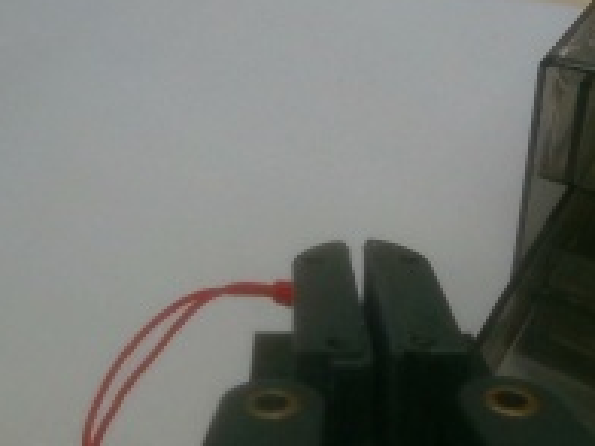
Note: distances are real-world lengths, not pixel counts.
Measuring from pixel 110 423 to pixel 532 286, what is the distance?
13.9 cm

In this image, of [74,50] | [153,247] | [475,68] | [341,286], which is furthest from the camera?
[74,50]

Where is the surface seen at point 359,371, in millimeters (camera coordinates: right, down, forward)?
(7, 17, 75)

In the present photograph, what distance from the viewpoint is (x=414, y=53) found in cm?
33.6

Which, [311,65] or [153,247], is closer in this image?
[153,247]

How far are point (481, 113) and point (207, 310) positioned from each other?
5.94 inches

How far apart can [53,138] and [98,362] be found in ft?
0.47

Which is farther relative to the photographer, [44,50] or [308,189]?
[44,50]

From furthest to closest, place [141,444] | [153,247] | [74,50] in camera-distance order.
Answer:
[74,50], [153,247], [141,444]

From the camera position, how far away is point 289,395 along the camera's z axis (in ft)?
0.23

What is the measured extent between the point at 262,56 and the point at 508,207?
0.16m

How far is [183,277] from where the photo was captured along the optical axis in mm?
254

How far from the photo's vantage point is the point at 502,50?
0.33 m

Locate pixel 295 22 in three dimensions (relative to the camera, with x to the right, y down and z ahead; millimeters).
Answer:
(-1, -112, 374)

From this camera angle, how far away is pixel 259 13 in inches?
15.21

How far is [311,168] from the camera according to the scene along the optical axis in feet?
0.94

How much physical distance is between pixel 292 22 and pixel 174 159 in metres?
0.12

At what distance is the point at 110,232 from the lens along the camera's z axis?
0.28m

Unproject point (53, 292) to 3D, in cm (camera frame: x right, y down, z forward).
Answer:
(-9.6, 2.8, 25.8)

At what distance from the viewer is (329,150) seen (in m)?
0.29

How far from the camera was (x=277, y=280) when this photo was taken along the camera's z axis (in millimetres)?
246

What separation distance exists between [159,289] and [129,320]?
0.02 m

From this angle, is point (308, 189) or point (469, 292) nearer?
point (469, 292)
